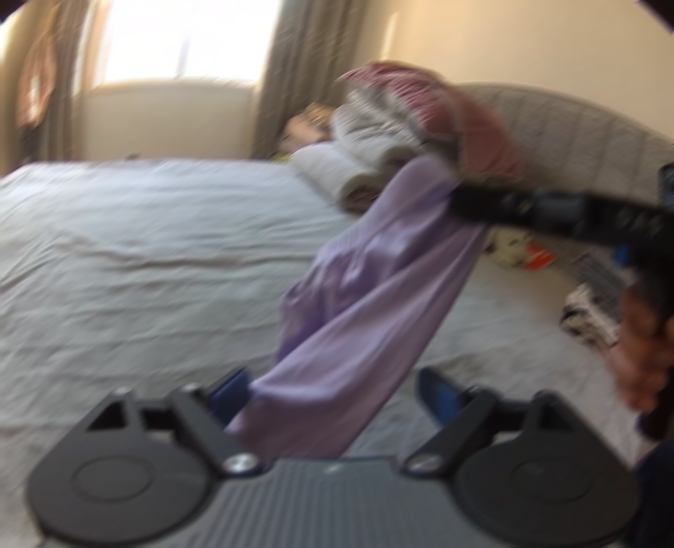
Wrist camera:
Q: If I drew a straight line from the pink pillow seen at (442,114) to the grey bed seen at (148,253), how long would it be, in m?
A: 0.745 meters
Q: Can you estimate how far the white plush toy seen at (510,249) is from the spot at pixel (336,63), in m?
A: 2.239 meters
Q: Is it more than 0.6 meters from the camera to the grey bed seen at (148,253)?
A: nope
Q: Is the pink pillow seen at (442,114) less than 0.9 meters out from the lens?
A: yep
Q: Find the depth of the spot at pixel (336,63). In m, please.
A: 2.059 meters
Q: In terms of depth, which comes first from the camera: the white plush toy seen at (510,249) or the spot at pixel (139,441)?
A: the spot at pixel (139,441)
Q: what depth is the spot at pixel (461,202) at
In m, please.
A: 0.139 meters
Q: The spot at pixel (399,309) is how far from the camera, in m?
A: 0.137 meters
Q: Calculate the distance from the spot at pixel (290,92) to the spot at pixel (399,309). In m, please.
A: 2.496 meters
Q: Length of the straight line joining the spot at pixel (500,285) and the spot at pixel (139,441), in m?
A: 0.726 meters
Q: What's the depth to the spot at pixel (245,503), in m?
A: 0.048 meters
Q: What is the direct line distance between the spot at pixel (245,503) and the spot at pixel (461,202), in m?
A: 0.147 meters
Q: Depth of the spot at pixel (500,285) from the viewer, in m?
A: 0.644 meters
